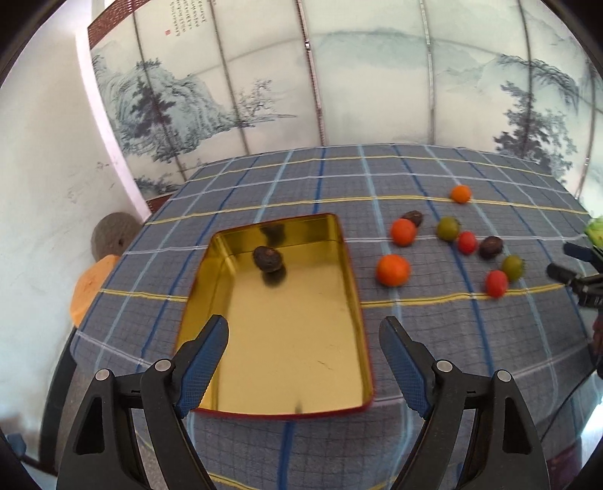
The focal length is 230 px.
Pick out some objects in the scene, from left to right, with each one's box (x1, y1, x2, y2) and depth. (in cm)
- brown round stool: [91, 212, 142, 262], 120.0 cm
- gold tray: [176, 214, 373, 417], 22.3 cm
- dark brown avocado: [253, 246, 283, 273], 28.4 cm
- orange fruit: [376, 254, 411, 287], 23.8 cm
- orange fruit: [390, 218, 417, 247], 28.4 cm
- dark brown avocado: [401, 210, 423, 228], 30.3 cm
- green round fruit: [436, 216, 461, 242], 27.4 cm
- orange fruit: [450, 185, 472, 204], 33.7 cm
- red tomato: [457, 231, 478, 255], 25.4 cm
- dark brown avocado: [479, 236, 504, 260], 23.7 cm
- red tomato: [485, 270, 508, 298], 19.8 cm

